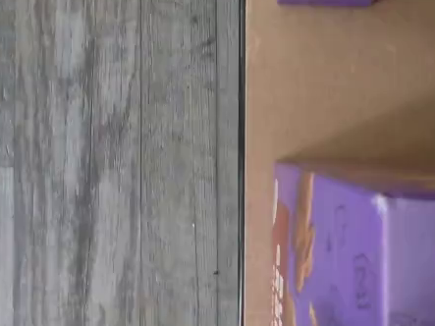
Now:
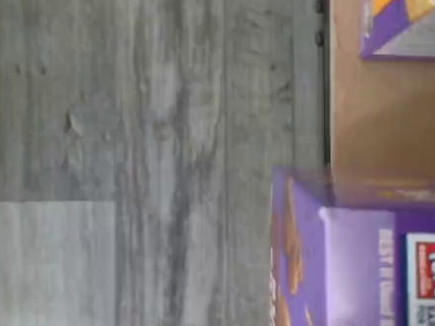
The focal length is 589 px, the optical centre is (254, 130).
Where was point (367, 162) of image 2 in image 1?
[284, 119]
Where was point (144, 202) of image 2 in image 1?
[48, 169]
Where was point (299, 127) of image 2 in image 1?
[222, 86]
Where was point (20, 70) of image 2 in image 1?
out of view
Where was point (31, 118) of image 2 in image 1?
out of view
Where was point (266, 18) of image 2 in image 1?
out of view
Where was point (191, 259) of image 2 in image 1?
[101, 232]
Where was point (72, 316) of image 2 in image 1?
out of view
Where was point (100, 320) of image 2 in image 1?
out of view
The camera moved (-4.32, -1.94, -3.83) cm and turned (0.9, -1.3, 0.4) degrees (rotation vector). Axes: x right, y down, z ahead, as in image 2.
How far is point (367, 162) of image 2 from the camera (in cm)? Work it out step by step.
Same point in image 1: (284, 119)
Lens distortion: small
Without the rotation = (284, 119) rotated by (-0.9, 1.3, -0.4) degrees = (297, 128)
Shift in x = 297 − 367 = -70 px
Pixels from centre = 297 − 254 = 43 px
Depth = (focal length × move right − pixels from centre × move ahead) / shift = (589 × (-4.32) − 43 × (-3.83)) / (-70) = (-2544.48 − (-164.69)) / (-70) = -2379.79 / (-70) = 34.0 cm
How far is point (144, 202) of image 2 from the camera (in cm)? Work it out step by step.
Same point in image 1: (48, 169)
Lens distortion: small
Without the rotation = (48, 169) rotated by (-0.9, 1.3, -0.4) degrees = (63, 179)
Shift in x = 63 − 144 = -81 px
Pixels from centre = 63 − 254 = -191 px
Depth = (focal length × move right − pixels from centre × move ahead) / shift = (589 × (-4.32) − (-191) × (-3.83)) / (-81) = (-2544.48 − 731.53) / (-81) = -3276.01 / (-81) = 40.4 cm
